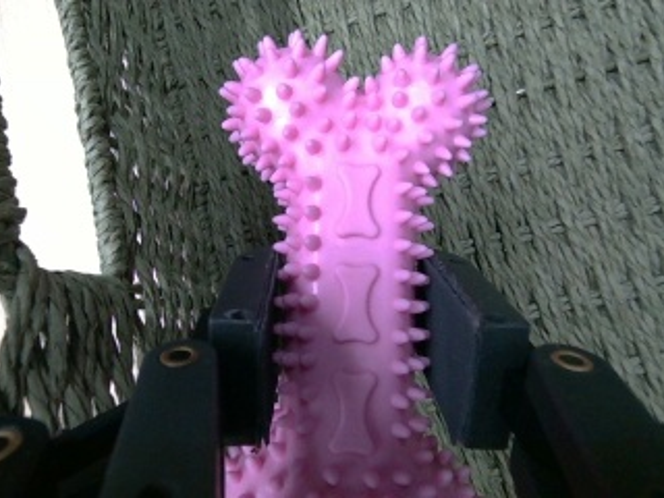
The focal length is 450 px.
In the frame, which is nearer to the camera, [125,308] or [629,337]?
[125,308]

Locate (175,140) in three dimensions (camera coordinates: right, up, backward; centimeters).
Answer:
(-6.0, 4.1, -16.7)

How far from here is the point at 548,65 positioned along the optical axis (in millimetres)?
169

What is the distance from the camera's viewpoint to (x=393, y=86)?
0.264 ft

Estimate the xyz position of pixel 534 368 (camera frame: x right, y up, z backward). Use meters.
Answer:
(0.029, -0.017, -0.066)

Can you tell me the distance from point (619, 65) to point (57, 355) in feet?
0.635

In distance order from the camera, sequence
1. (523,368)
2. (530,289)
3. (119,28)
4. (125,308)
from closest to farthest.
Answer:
1. (523,368)
2. (125,308)
3. (119,28)
4. (530,289)

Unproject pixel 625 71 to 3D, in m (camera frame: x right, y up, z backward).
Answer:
(0.103, 0.062, -0.165)

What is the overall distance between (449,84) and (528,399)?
0.054 m

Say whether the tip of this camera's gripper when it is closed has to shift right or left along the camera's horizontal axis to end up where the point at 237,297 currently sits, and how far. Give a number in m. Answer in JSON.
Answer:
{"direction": "left", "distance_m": 0.017}

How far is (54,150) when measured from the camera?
19.6 cm

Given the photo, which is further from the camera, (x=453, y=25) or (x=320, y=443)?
(x=453, y=25)

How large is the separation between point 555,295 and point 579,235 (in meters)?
0.023

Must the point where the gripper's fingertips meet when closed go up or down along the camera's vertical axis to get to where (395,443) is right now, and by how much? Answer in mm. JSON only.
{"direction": "down", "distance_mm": 24}

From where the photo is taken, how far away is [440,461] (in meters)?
0.077

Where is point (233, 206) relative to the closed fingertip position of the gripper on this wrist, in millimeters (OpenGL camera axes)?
(-40, 23, -64)

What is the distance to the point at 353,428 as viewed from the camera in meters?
0.072

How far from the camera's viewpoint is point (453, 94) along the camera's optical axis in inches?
3.23

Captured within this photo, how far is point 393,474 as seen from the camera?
0.235 feet

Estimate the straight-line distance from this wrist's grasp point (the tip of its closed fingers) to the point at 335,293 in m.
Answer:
0.037

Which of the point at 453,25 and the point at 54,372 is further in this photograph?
the point at 453,25

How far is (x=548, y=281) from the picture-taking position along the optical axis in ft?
0.536

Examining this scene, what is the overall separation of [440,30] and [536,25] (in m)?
0.034

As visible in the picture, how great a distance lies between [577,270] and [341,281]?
0.397 feet

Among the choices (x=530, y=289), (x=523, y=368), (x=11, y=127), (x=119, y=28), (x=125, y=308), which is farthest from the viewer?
(x=11, y=127)

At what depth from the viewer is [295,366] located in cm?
7.5
